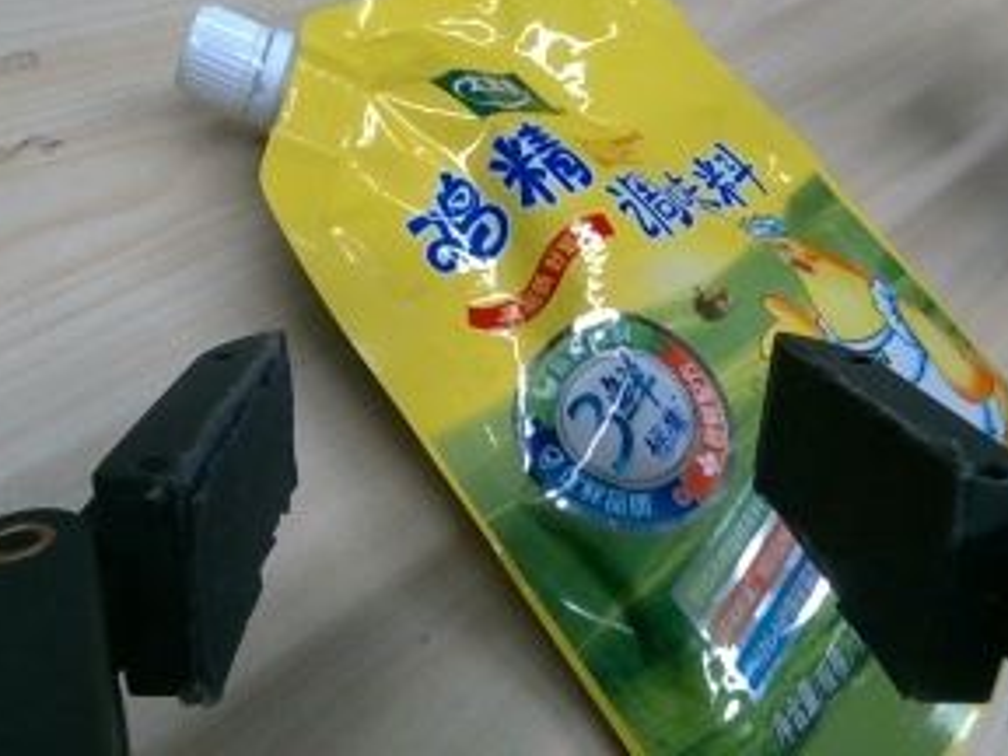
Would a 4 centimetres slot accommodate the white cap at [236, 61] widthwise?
Yes
